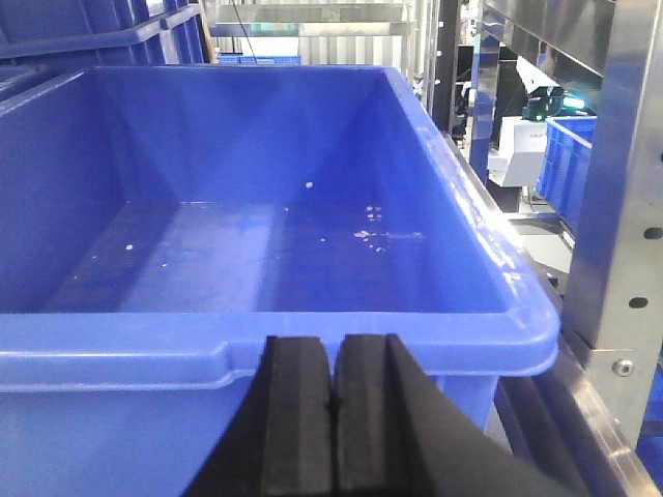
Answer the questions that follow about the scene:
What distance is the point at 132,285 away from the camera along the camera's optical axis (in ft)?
1.597

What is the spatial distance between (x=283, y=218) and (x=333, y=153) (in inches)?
3.88

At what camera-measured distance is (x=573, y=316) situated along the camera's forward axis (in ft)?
1.266

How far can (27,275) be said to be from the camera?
432mm

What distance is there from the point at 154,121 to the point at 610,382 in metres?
0.517

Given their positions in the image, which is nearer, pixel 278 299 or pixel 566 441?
pixel 566 441

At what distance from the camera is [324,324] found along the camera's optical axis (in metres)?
0.179

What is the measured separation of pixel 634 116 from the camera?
309 mm

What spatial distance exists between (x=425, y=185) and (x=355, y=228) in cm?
25.2

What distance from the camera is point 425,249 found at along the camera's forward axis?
0.347 meters

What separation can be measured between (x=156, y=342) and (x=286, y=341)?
0.264ft

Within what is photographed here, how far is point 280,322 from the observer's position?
0.180m

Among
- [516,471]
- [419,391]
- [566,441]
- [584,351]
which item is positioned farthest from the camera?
[584,351]

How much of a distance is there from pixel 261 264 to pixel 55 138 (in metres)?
0.224

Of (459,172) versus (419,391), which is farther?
(459,172)

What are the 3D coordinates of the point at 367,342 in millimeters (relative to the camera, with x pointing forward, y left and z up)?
(107, -7, -23)

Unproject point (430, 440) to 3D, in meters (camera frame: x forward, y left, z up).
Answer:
(0.075, -0.014, -0.030)

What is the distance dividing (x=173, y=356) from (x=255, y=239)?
400 millimetres

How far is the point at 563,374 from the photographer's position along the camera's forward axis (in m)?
0.364

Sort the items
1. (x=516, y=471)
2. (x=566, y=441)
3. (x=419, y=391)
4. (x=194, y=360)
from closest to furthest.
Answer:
(x=516, y=471) < (x=419, y=391) < (x=194, y=360) < (x=566, y=441)

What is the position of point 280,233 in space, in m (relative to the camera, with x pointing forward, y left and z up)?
(0.575, 0.057, -0.001)

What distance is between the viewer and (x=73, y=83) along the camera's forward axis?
52.5cm

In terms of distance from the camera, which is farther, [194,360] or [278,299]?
[278,299]
